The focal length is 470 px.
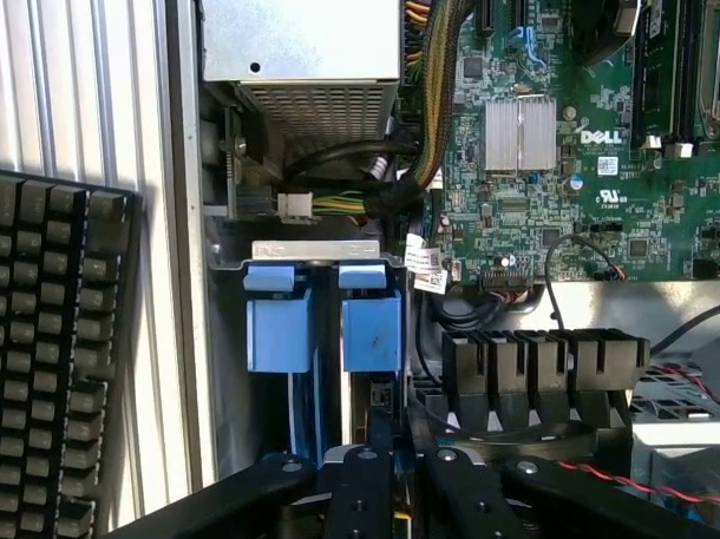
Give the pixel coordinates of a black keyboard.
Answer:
[45, 368]

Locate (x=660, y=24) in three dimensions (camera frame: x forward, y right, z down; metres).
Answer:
(0.273, 0.177, -0.145)

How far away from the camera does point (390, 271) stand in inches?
6.49

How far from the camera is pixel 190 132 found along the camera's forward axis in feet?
0.481

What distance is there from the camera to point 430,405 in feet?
0.758

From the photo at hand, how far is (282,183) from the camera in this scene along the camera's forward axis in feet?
0.767

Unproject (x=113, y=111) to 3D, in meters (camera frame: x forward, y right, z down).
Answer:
(0.316, -0.167, -0.108)

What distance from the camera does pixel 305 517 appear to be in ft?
0.314

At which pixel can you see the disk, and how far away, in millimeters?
[372, 344], 165 millimeters

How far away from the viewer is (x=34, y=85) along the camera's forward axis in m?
0.313

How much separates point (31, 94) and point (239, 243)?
0.244 meters

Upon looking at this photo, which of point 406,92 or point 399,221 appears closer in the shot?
point 399,221

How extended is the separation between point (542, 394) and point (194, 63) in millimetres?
211

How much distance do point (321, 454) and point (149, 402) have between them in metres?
0.185

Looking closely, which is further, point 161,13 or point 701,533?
point 161,13

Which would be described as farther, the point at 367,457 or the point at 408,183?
the point at 408,183

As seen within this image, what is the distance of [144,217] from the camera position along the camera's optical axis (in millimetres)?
321

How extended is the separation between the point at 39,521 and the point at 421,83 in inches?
14.15

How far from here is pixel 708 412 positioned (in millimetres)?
240
